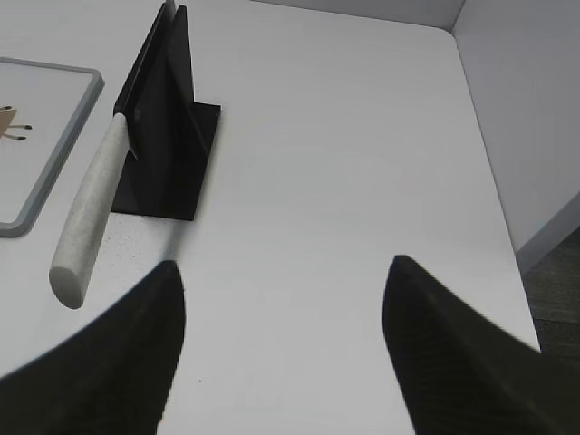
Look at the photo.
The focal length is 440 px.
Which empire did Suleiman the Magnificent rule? The Ottoman Empire
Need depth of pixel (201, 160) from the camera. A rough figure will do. 18 in
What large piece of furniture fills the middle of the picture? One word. Table
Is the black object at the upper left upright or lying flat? Upright
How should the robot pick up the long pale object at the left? Close the gripper gently across its narrow width and lift it slowly, without knocking the black object next to it.
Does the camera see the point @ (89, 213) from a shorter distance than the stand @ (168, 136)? yes
